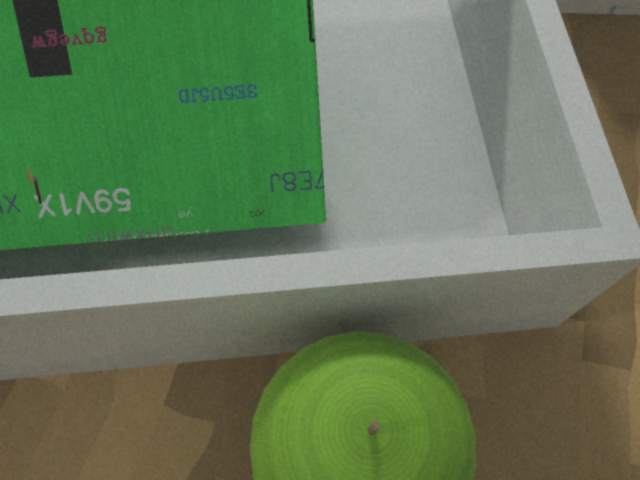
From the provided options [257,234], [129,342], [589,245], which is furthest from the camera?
[257,234]

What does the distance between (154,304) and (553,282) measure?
0.128 metres

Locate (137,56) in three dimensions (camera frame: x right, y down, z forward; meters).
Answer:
(-0.059, -0.060, 0.191)

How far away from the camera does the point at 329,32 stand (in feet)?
1.023

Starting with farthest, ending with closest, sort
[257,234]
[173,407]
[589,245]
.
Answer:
[257,234] > [173,407] > [589,245]

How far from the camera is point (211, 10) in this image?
0.616ft

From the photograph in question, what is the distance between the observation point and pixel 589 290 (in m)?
0.206

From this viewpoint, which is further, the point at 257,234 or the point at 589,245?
the point at 257,234

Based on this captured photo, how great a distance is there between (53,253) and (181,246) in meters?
0.056

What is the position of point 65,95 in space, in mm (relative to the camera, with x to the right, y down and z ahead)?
(-84, -48, 193)

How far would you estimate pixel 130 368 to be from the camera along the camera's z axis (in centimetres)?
23.8

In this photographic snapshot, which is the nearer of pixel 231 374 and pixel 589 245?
pixel 589 245

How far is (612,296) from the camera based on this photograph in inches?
10.02

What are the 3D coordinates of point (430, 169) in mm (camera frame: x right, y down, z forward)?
(52, -33, 277)

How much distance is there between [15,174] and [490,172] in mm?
200

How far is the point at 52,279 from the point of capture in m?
0.174

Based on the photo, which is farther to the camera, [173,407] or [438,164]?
[438,164]

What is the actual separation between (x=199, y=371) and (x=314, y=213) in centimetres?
8.2

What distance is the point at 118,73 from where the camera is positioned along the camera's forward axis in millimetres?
192

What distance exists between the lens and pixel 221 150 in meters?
0.203

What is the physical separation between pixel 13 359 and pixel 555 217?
0.669ft

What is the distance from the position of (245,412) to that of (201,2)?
0.151 metres

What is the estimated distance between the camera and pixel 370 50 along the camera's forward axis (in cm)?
30.7
